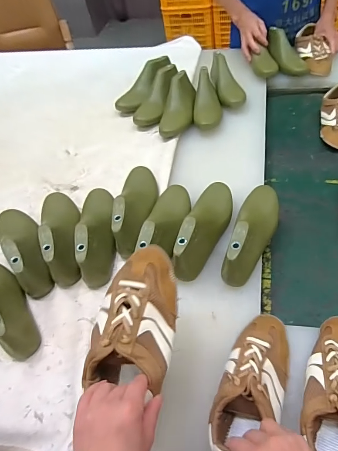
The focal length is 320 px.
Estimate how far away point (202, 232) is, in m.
0.600
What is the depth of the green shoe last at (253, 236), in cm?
62.1
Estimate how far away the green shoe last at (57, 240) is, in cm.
66.4
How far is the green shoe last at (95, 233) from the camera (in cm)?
66.0
